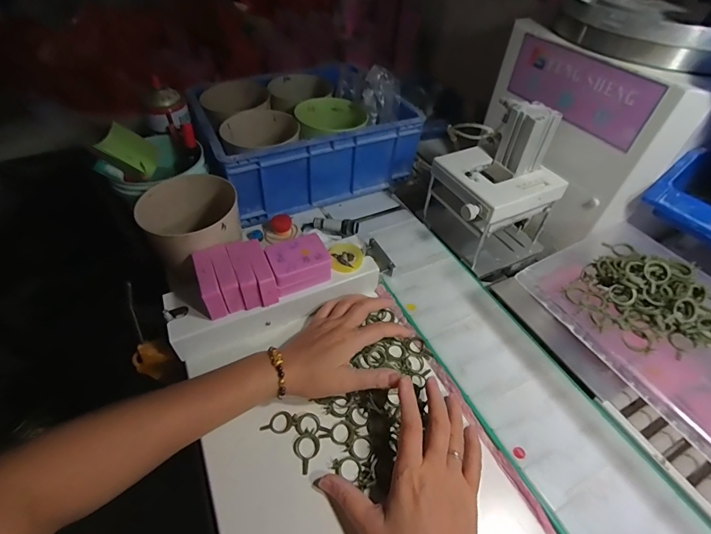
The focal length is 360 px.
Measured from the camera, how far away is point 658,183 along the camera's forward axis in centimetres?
43.0

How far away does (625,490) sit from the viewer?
1.115 feet

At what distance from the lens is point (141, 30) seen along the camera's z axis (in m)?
0.830

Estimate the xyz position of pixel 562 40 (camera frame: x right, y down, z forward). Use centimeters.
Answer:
(25.9, -28.5, 45.8)

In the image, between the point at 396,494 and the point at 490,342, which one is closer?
the point at 396,494

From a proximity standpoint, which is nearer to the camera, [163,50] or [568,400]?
[568,400]

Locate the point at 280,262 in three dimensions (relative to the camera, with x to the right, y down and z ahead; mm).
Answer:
(-86, -5, 415)

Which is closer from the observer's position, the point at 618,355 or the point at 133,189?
the point at 618,355

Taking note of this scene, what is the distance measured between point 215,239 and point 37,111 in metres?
0.598

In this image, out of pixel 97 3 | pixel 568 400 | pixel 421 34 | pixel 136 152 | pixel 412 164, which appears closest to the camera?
pixel 568 400

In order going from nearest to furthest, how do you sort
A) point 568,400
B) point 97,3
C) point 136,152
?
point 568,400 < point 136,152 < point 97,3

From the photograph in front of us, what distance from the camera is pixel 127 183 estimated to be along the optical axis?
434mm

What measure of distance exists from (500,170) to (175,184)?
1.431 ft

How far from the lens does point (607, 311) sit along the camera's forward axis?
35.8 cm

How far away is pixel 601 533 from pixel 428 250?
34.5cm

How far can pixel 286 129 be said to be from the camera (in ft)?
1.932

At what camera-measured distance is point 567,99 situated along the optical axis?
18.63 inches

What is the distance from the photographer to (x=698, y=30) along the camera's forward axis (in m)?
0.372

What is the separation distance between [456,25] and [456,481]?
39.48 inches

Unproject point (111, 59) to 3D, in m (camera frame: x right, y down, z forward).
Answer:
(-0.533, -0.452, 0.770)

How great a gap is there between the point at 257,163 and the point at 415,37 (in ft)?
2.556

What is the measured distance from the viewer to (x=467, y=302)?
1.552 ft

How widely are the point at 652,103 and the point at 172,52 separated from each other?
0.998 metres
